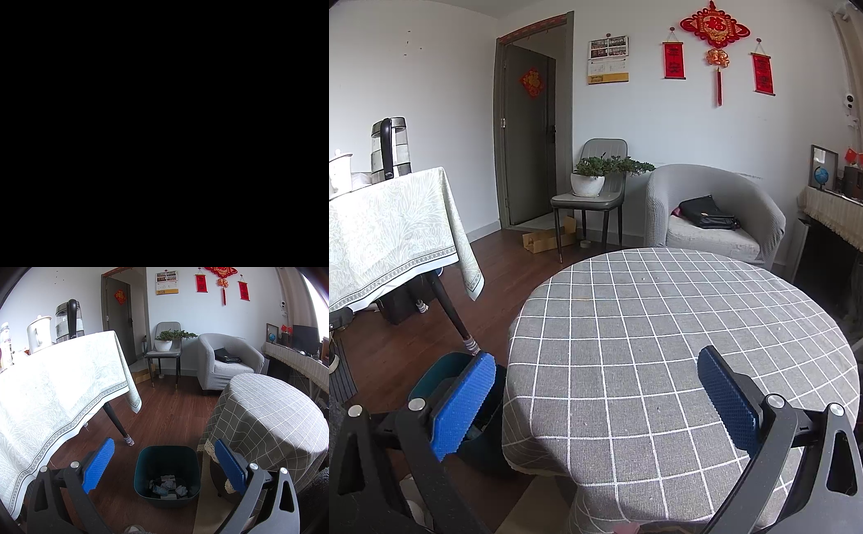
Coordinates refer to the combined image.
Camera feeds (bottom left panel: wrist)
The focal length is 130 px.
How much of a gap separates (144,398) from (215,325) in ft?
4.45

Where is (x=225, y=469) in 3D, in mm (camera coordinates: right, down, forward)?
(49, 52, 81)

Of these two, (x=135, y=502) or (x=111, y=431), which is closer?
(x=135, y=502)

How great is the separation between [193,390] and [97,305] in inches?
83.01

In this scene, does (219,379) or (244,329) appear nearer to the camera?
(219,379)

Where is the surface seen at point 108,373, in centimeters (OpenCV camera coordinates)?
(-21.9, -11.7, 46.4)

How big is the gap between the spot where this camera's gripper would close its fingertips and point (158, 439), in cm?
78.1

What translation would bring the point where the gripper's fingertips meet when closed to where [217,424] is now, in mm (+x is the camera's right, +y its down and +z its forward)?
(167, 32, 233)

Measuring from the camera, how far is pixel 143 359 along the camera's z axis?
3010 mm

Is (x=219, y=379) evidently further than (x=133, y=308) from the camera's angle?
No

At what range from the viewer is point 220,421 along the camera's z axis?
0.35 metres

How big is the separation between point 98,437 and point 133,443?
1.018 ft

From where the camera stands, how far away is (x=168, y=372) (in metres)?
1.93

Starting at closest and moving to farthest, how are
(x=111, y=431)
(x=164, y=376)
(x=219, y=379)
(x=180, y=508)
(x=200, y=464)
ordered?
(x=180, y=508)
(x=200, y=464)
(x=111, y=431)
(x=219, y=379)
(x=164, y=376)

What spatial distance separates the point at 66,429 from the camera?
29.6cm

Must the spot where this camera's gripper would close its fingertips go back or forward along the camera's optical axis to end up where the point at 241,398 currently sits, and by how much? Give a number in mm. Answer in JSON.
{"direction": "forward", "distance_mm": 175}

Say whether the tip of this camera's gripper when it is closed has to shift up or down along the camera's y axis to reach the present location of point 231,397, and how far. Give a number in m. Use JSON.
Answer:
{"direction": "up", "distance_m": 0.052}

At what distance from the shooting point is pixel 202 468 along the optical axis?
64.7 centimetres

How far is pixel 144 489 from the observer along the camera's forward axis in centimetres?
45.7

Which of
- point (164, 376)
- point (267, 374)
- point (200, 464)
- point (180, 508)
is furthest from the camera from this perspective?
point (164, 376)

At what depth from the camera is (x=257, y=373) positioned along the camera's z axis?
1045 millimetres

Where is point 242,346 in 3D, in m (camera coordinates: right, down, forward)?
(0.960, -0.695, 1.205)

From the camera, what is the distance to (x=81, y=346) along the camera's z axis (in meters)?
0.32

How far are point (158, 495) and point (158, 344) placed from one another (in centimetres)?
147.5

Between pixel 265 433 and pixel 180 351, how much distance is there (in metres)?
1.41

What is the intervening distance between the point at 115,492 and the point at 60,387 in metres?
0.60

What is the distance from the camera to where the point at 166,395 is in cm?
139.0
